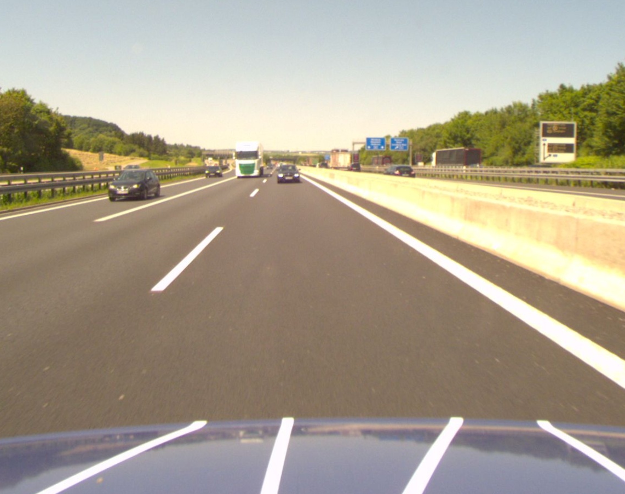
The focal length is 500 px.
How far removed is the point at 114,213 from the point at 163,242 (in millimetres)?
7972

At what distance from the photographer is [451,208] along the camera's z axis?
34.2 ft

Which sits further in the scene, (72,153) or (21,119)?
(72,153)

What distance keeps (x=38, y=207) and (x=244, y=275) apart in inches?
659

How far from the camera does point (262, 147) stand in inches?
2513

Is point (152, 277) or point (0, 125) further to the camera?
point (0, 125)

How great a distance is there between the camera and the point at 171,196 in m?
25.8

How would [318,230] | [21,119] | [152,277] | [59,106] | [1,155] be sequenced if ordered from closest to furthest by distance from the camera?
[152,277]
[318,230]
[1,155]
[21,119]
[59,106]

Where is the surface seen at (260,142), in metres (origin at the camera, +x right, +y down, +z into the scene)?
(-6.00, -11.78, 54.66)

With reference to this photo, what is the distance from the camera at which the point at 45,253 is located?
31.8 feet

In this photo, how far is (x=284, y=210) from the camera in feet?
56.7

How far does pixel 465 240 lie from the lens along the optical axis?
933cm

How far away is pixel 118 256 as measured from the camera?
937 centimetres

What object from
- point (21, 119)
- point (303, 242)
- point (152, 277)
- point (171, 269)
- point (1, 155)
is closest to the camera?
point (152, 277)

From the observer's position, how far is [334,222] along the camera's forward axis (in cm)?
1351

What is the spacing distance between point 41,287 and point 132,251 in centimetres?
281

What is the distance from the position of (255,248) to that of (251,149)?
1752 inches

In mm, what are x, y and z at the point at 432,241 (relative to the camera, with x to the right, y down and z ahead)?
(2372, -167, 10250)

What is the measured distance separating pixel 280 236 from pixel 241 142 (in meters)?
45.9

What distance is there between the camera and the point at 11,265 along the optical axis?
871 cm

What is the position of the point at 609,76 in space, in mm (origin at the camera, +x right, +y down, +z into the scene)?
(39307, -22829, 65553)

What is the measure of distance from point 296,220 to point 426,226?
4.00 meters

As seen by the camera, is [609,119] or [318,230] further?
[609,119]
